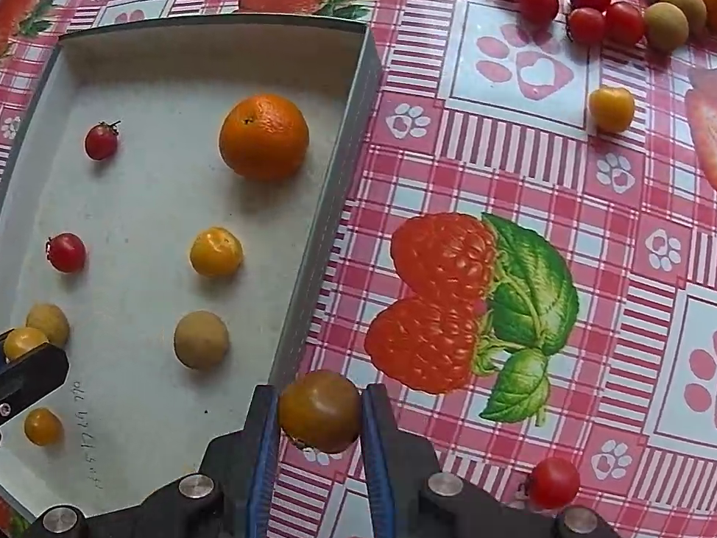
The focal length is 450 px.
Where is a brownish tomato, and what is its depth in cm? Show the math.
Location: (320, 410)
Edges: (319, 369), (319, 452)
Size in the image = 452 - 369 = 83 px
True size ≈ 2.1 cm
Depth = focal length * true size / size in the image = 450 * 2.1 / 83 = 11.4 cm
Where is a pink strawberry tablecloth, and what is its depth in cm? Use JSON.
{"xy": [696, 241], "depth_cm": 15.0}
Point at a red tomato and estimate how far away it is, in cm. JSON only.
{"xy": [553, 482], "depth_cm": 14.7}
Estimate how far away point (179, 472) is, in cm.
20.7
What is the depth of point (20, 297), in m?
0.25
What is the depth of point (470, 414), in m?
0.17
